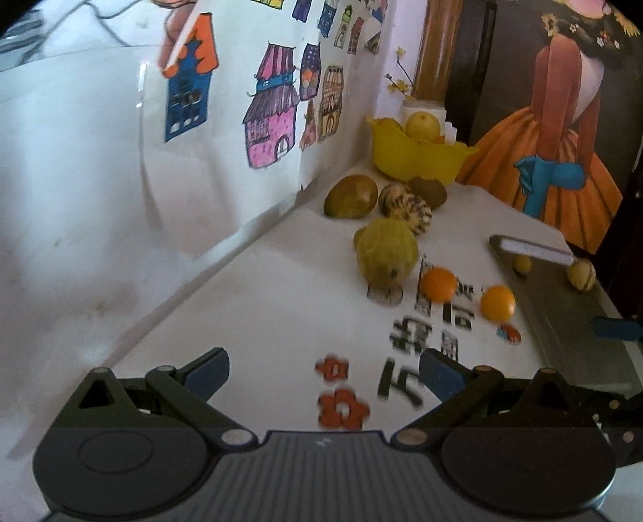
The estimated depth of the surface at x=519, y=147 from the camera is 65.8 cm.
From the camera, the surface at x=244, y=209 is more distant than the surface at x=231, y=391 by 7.0 cm.
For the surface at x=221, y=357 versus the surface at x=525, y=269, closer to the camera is the surface at x=221, y=357.
